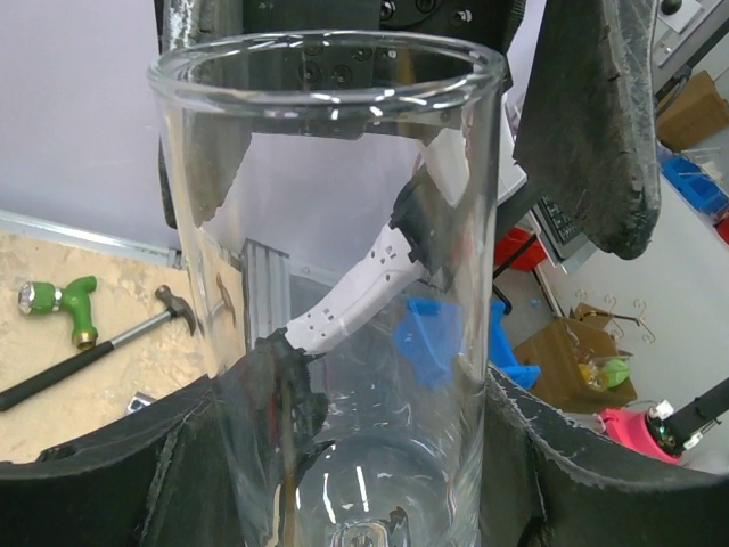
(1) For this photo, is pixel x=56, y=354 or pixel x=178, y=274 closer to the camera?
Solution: pixel x=56, y=354
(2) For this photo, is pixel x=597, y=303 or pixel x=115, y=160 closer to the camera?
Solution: pixel x=115, y=160
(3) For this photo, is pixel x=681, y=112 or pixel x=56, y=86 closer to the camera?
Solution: pixel x=56, y=86
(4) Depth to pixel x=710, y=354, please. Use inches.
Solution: 81.4
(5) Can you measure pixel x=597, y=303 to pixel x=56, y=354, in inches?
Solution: 101.0
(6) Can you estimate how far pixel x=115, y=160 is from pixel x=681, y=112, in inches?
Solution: 110.5
